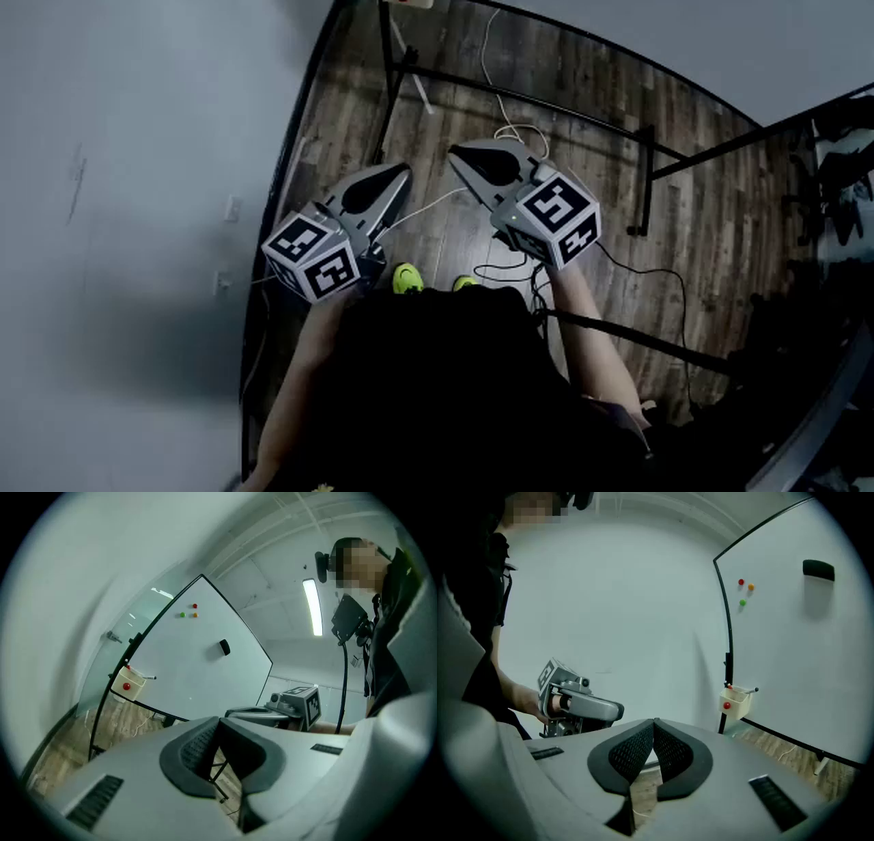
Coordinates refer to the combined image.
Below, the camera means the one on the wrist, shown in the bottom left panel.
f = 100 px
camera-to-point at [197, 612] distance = 58.1 cm
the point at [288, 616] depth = 230.6 cm
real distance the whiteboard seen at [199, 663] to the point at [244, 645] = 42.7 cm
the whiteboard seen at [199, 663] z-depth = 61.9 cm
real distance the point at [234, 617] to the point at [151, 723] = 206.0 cm
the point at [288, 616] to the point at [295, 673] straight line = 162.4 cm
